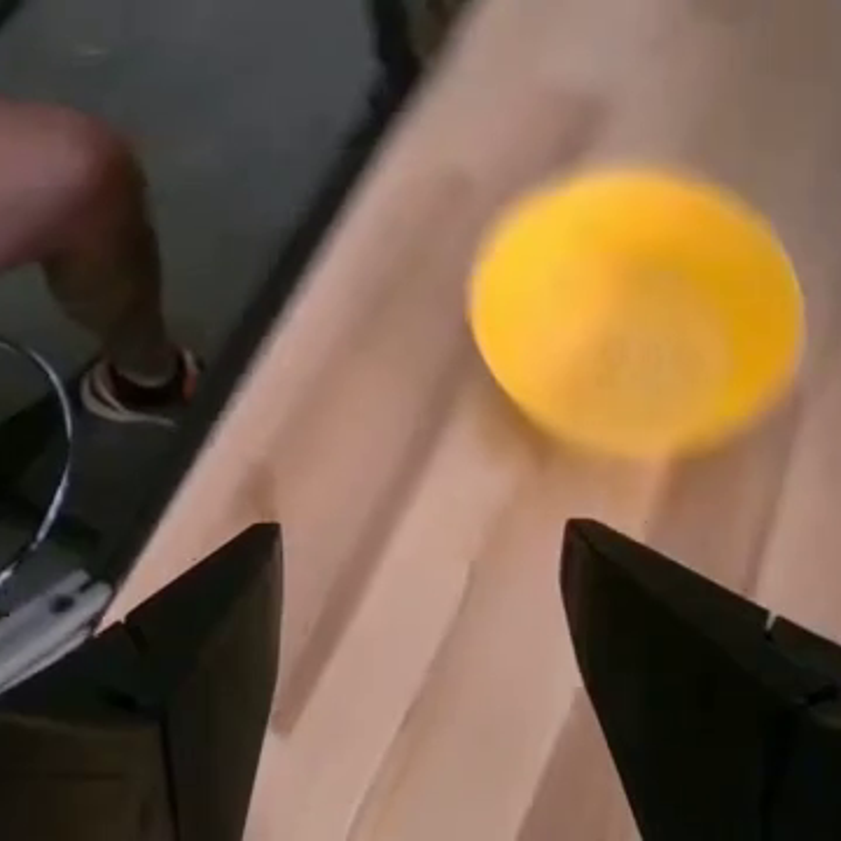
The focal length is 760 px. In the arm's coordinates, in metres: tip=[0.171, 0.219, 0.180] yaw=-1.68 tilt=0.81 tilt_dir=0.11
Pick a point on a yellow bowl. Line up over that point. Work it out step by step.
Yellow bowl: at (638, 304)
Going straight down, the gripper lands at: (501, 682)
Error right in the image ~ 0.070 m
Error up in the image ~ 0.155 m
Image right, in the arm's axes = (cos(yaw), sin(yaw)) = (cos(-1.68), sin(-1.68)) = (-0.109, -0.994)
Image up, in the arm's axes = (-sin(yaw), cos(yaw)) = (0.994, -0.109)
Move = error right * image right + error up * image up = 0.070 * (-0.109, -0.994) + 0.155 * (0.994, -0.109) = (0.146, -0.086) m
New position = tip + move = (0.171, 0.219) + (0.146, -0.086) = (0.317, 0.133) m
Distance to move = sqrt(0.146**2 + (-0.086)**2) = 0.169 m
Already lined up (within 0.02 m)? 0.169 >= 0.02, so no
